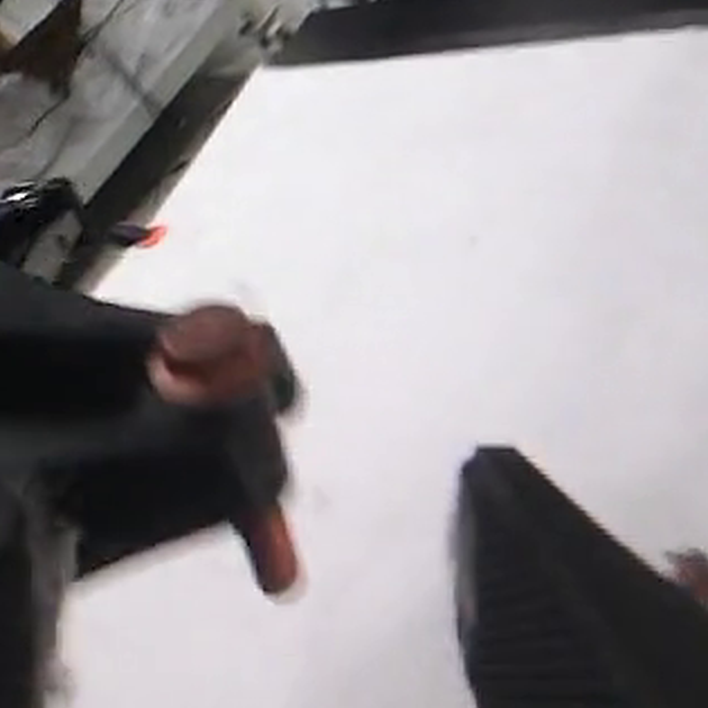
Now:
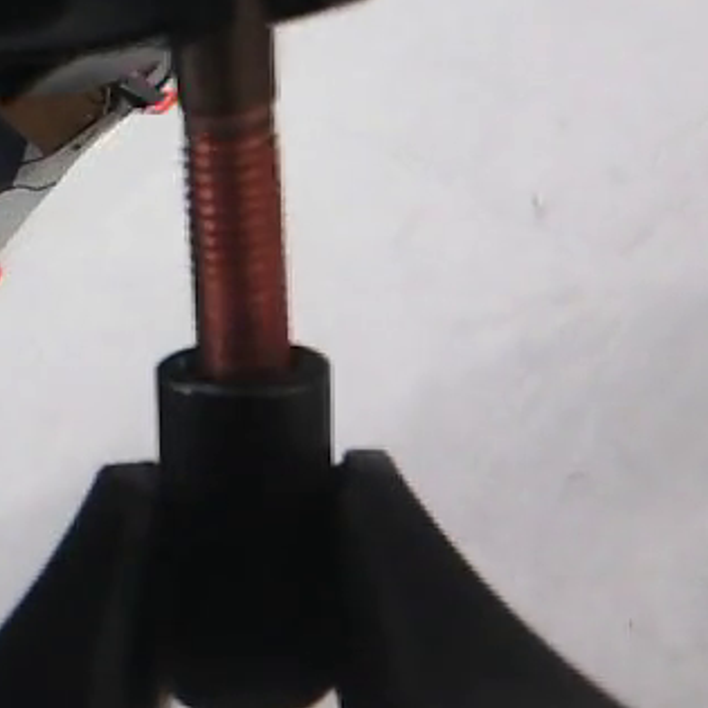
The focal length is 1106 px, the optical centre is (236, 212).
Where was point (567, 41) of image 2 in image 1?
[340, 335]
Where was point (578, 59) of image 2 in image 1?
[349, 352]
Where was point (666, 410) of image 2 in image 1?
[439, 688]
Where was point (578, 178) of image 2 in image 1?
[358, 468]
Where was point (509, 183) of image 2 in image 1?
[306, 477]
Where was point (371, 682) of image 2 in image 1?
on the gripper
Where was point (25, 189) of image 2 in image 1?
out of view
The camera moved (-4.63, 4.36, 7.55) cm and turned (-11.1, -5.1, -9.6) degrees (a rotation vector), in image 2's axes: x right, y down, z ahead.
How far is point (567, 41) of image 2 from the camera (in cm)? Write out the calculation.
Match in image 1: (340, 335)
Lens distortion: small
With the camera's turn undone = (340, 335) rotated by (11.1, 5.1, 9.6) degrees = (435, 145)
Disparity in x = 435 - 567 = -132 px
Pixels from centre = 435 - 236 = 199 px
Depth = (focal length × move right - pixels from centre × move ahead) / disparity = (1106 × (-4.63) - 199 × 7.55) / (-132) = (-5120.78 - 1502.45) / (-132) = -6623.23 / (-132) = 50.2 cm
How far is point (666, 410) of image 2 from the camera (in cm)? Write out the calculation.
Match in image 1: (439, 688)
Lens distortion: small
With the camera's turn undone = (439, 688) rotated by (11.1, 5.1, 9.6) degrees = (464, 490)
Disparity in x = 464 - 666 = -202 px
Pixels from centre = 464 - 236 = 228 px
Depth = (focal length × move right - pixels from centre × move ahead) / disparity = (1106 × (-4.63) - 228 × 7.55) / (-202) = (-5120.78 - 1721.4) / (-202) = -6842.18 / (-202) = 33.9 cm
